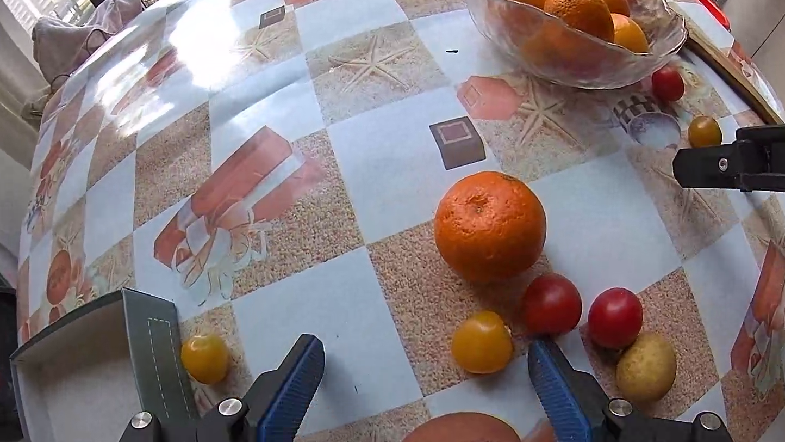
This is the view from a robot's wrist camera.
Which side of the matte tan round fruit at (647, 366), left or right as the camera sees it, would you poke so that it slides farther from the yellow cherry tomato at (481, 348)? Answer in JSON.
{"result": "left"}

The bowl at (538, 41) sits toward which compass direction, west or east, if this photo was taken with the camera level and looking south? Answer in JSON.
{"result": "west"}

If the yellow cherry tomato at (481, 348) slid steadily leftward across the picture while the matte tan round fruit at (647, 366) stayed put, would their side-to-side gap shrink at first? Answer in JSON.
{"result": "no"}

